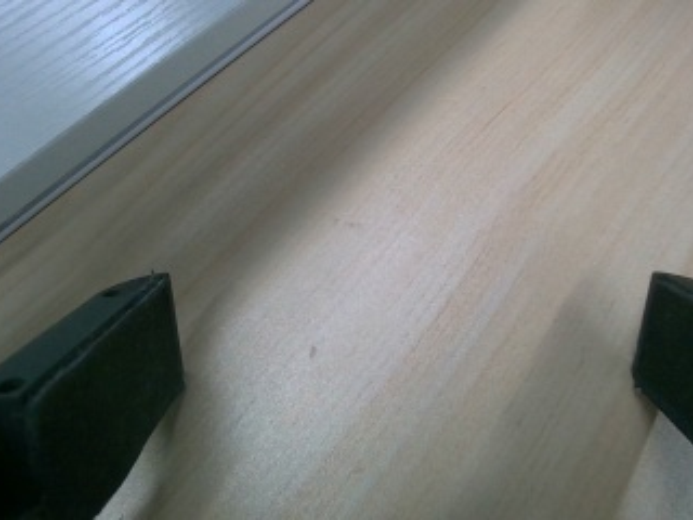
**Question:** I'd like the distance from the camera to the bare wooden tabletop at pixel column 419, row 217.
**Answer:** In camera coordinates, the bare wooden tabletop at pixel column 419, row 217 has a depth of 0.113 m.

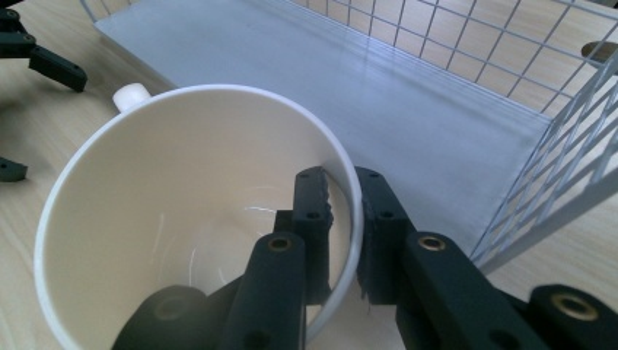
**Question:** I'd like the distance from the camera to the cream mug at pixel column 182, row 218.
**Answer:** In camera coordinates, the cream mug at pixel column 182, row 218 has a depth of 0.169 m.

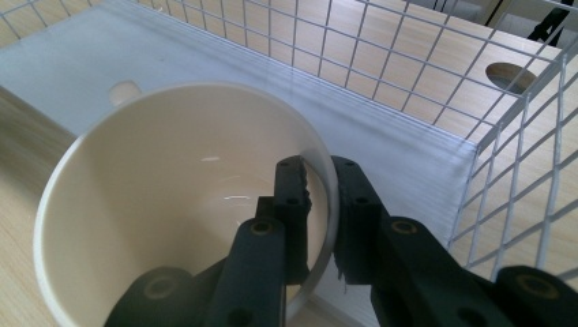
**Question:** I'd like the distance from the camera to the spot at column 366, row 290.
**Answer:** In camera coordinates, the spot at column 366, row 290 has a depth of 0.156 m.

